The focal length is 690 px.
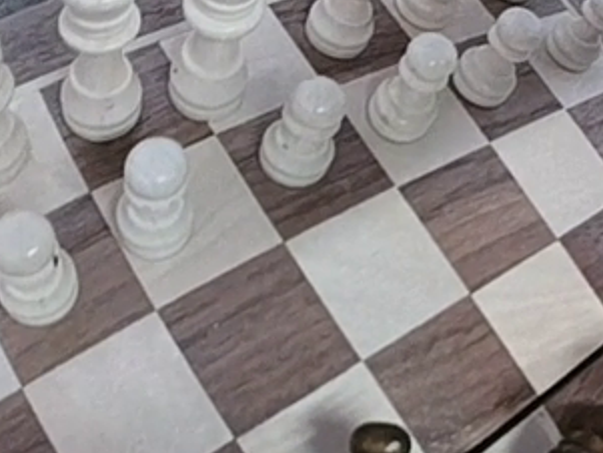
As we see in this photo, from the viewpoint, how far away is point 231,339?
13.4 centimetres

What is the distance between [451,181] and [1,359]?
0.11 meters

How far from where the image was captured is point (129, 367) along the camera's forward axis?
0.13 m

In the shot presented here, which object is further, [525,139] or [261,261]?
[525,139]

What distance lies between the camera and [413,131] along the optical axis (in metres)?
0.16

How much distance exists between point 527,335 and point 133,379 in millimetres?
87

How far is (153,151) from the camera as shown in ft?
0.39

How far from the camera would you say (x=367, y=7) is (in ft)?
0.53

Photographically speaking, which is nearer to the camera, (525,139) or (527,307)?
(527,307)

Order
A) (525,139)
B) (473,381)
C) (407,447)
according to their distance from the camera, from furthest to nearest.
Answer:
(525,139)
(473,381)
(407,447)

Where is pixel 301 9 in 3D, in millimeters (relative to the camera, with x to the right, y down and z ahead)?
(-1, -57, 175)

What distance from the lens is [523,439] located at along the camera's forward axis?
0.450 feet

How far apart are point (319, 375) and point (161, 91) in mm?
74

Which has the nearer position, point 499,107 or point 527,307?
point 527,307

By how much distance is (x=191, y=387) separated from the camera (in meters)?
0.13

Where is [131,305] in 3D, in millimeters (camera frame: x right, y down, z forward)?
(-34, 15, 133)

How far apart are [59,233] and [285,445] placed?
0.206 ft

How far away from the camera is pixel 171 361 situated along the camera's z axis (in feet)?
0.43

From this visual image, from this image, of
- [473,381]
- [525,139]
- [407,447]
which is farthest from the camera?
[525,139]

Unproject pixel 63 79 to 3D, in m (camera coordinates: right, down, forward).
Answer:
(-0.055, -0.035, 0.152)

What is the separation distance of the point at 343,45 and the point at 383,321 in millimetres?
69

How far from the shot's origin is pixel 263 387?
0.13 metres
